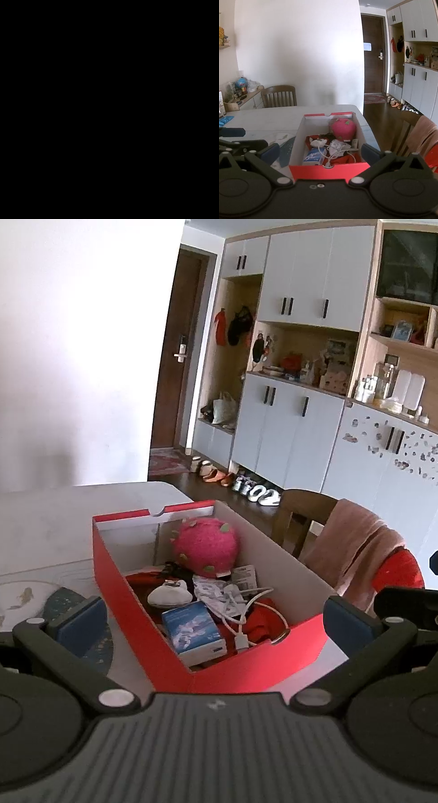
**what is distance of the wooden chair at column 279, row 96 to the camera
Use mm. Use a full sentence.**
The photo places the wooden chair at column 279, row 96 at a depth of 1466 millimeters.

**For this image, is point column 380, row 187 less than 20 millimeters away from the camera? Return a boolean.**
false

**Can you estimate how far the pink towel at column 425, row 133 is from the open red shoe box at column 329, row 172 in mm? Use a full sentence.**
Between the open red shoe box at column 329, row 172 and the pink towel at column 425, row 133, the distance is 541 millimeters.

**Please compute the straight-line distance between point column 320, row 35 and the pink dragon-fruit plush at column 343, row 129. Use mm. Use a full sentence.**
The 3D distance between point column 320, row 35 and the pink dragon-fruit plush at column 343, row 129 comes to 1225 millimeters.

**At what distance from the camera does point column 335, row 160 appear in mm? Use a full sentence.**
The photo places point column 335, row 160 at a depth of 343 millimeters.

